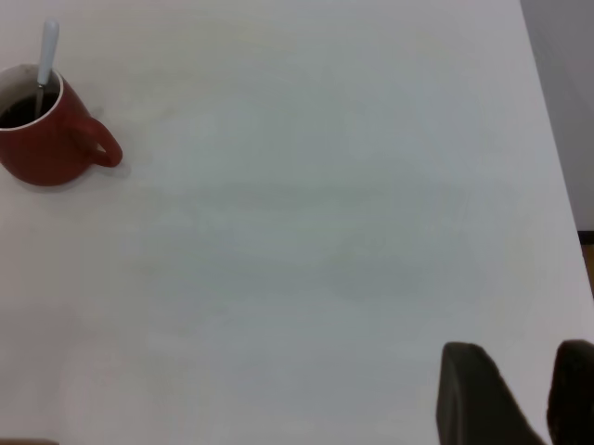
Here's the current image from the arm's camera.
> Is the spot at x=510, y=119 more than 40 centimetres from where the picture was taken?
Yes
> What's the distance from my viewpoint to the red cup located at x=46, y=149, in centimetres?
51.7 centimetres
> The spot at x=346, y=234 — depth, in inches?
21.1 inches
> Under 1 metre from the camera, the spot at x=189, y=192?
Yes
